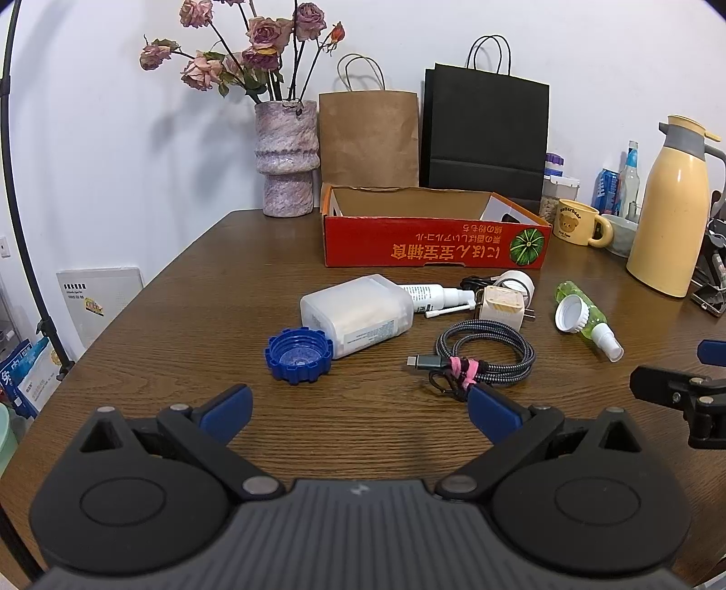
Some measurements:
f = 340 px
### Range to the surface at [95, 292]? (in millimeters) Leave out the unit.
864

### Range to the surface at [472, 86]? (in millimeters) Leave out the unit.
537

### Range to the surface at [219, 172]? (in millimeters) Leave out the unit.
722

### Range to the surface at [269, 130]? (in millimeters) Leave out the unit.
567

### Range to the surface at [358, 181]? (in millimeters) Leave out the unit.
673

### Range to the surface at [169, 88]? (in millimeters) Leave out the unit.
605

